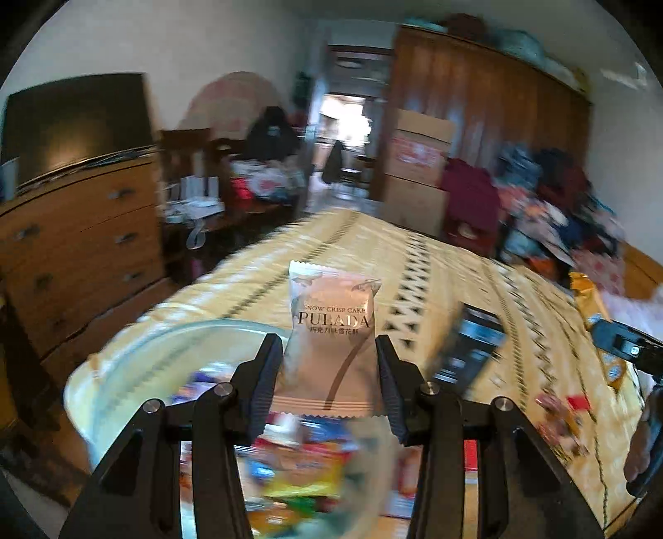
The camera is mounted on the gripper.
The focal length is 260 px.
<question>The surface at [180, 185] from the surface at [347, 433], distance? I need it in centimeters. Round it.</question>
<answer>149 centimeters</answer>
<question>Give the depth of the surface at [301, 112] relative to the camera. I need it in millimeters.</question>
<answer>2201 millimeters</answer>
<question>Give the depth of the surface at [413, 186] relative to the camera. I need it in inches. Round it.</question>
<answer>62 inches</answer>
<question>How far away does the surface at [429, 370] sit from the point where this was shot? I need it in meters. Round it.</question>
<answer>0.47 meters</answer>
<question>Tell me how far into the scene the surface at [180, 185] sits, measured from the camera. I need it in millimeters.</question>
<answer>1226 millimeters</answer>
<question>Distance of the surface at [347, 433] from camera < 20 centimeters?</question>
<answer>no</answer>
